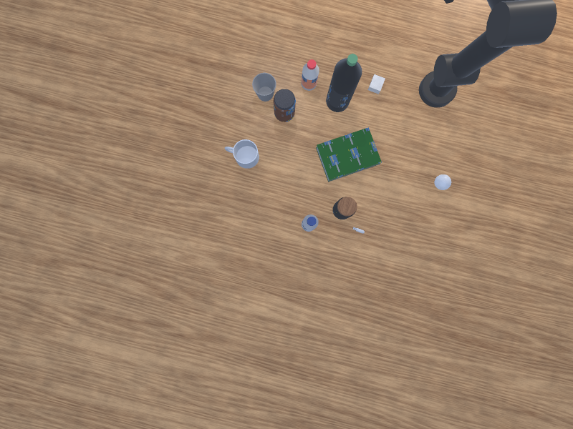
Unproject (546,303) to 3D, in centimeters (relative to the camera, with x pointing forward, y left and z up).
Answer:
(133.5, -93.2, -31.9)

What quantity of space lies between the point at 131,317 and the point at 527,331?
4.618 feet

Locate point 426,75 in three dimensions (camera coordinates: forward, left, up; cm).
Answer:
(138.1, -51.9, 51.6)

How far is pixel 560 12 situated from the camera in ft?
4.730

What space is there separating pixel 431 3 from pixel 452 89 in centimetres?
36.6

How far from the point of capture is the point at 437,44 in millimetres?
1427

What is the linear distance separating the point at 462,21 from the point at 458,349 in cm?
123.4

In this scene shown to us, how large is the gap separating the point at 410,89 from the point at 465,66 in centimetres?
29.2

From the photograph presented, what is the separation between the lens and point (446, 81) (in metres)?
1.215

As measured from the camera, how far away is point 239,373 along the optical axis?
1306 millimetres

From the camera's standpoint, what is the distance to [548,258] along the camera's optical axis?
53.16 inches

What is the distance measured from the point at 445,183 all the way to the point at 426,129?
0.224 m

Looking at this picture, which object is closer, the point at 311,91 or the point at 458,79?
the point at 458,79

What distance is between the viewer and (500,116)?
4.595ft

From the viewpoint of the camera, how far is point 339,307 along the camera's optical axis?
4.362 feet

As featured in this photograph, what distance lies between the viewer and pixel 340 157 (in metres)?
1.346

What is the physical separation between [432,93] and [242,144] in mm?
722

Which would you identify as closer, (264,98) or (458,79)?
(458,79)

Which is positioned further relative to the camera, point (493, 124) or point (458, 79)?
point (493, 124)

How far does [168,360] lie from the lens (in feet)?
4.295

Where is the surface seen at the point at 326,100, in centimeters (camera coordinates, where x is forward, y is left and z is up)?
(139.4, -14.9, 42.7)
